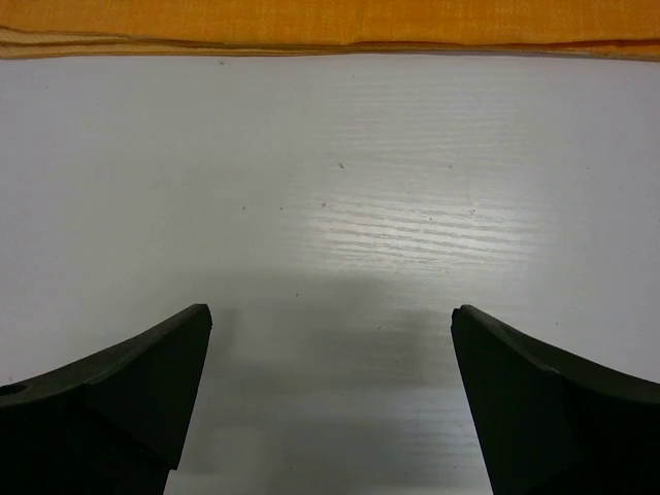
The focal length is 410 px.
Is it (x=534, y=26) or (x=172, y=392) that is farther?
(x=534, y=26)

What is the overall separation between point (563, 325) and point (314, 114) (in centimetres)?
15.0

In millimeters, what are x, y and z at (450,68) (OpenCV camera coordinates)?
(53, -87, 191)

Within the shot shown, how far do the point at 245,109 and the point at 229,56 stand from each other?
0.03 metres

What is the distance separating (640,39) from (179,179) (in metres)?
0.22

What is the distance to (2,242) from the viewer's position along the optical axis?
191mm

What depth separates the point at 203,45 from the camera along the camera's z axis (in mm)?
191

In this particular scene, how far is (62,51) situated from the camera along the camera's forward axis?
0.636 ft

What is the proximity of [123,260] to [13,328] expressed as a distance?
0.06 metres

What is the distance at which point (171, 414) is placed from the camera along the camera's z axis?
11.3 cm

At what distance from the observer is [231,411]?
0.18 m

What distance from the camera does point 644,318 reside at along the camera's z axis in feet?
0.60

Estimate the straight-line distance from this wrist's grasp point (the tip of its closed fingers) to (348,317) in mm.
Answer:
38

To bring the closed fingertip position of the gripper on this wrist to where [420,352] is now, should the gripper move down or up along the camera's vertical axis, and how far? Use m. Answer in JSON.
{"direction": "down", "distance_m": 0.024}

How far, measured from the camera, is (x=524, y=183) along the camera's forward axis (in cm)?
18.7

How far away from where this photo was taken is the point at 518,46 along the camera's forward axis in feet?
0.61

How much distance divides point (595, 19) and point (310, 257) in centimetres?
16.9

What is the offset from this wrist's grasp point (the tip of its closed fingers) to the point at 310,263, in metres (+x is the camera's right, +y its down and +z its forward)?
(-0.009, -0.017, 0.038)

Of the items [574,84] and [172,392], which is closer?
[172,392]

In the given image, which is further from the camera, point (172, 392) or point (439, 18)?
point (439, 18)

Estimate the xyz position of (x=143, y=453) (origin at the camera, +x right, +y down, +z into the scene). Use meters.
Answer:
(-0.047, 0.048, 0.097)

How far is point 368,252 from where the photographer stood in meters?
0.19

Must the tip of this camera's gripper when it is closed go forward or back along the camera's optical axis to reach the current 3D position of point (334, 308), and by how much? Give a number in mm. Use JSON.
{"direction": "forward", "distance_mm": 37}

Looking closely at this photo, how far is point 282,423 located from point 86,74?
0.19 meters

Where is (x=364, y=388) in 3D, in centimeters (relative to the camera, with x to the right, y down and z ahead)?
(1.2, 6.1, 18.3)
